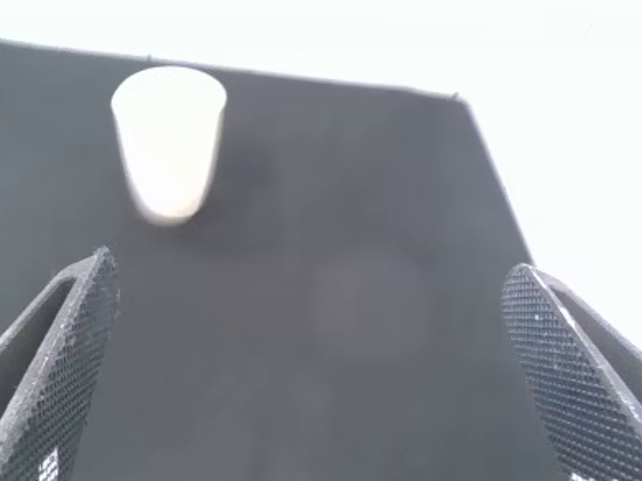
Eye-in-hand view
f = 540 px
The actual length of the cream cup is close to 12.7 cm.
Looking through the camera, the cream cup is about 38.9 cm away.
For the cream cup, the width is 7.8 cm.
